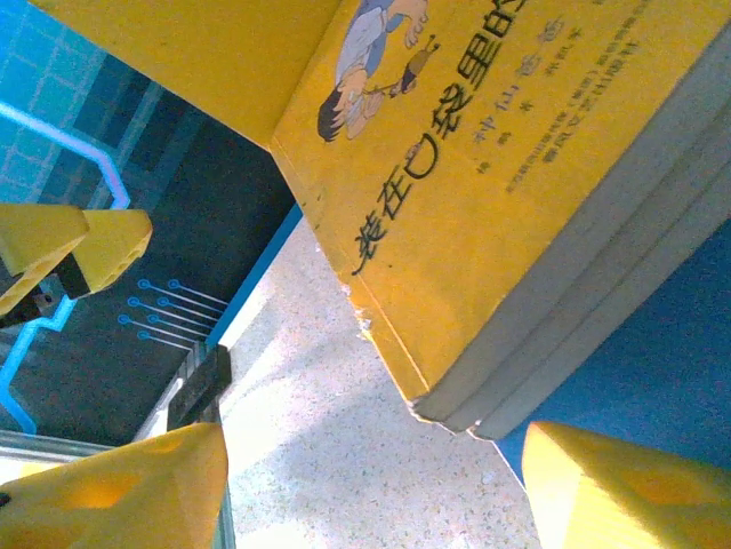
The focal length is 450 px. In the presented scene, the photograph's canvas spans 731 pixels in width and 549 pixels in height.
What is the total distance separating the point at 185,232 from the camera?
0.672 metres

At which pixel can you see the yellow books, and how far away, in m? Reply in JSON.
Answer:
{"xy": [491, 172], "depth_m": 0.106}

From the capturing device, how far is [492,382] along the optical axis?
0.107 m

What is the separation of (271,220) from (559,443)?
2.205 feet

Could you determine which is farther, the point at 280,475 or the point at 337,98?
the point at 280,475

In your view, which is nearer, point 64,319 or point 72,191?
point 72,191

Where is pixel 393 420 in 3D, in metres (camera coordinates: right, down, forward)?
(0.021, 0.113, 0.360)

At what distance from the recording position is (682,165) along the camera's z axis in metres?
0.089

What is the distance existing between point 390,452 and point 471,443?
3.03 inches

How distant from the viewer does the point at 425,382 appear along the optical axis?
10.1 centimetres

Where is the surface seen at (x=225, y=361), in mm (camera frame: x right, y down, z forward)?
(-200, 117, 632)

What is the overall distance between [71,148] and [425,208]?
609mm

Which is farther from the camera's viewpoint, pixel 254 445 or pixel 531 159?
pixel 254 445

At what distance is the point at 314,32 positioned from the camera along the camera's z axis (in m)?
0.242

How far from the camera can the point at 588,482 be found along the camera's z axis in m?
0.068

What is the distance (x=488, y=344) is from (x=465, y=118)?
62 mm

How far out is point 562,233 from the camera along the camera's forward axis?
8.7cm

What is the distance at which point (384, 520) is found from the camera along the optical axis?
327 mm
